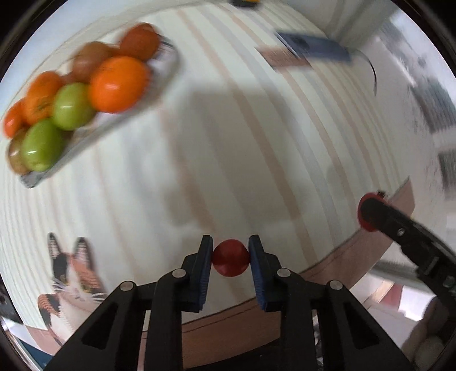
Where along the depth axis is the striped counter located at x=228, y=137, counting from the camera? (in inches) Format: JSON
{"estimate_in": 6.6}
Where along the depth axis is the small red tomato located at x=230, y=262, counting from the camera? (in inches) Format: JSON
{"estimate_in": 4.3}
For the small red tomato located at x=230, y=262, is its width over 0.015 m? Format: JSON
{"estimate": true}
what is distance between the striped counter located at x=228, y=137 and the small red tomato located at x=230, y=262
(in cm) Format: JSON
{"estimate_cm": 11.7}
